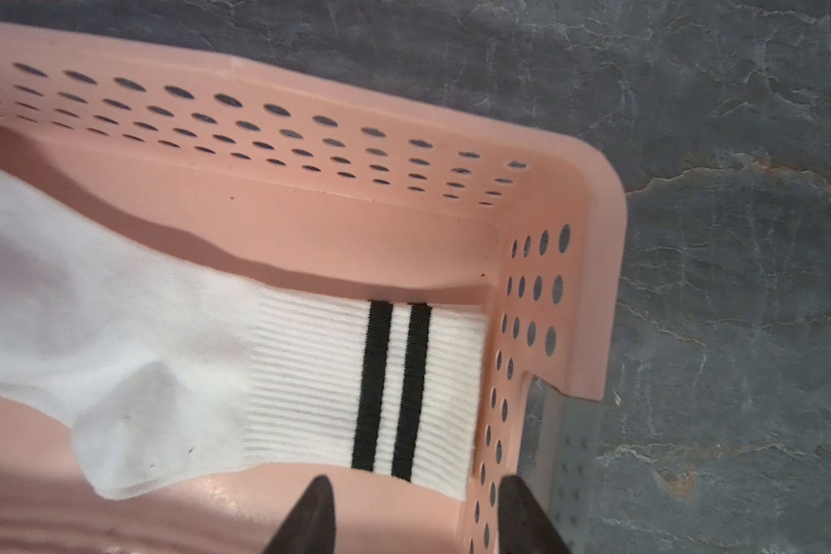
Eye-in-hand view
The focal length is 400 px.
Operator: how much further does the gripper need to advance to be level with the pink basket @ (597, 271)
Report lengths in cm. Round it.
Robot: About 3 centimetres along the axis.
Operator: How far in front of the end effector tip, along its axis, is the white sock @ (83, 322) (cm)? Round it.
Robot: Estimated 8 centimetres.
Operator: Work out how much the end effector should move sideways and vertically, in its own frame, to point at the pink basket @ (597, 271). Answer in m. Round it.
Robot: You'd move 0.05 metres to the right and 0.04 metres up.
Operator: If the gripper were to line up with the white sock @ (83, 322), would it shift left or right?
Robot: It's left for the white sock @ (83, 322).
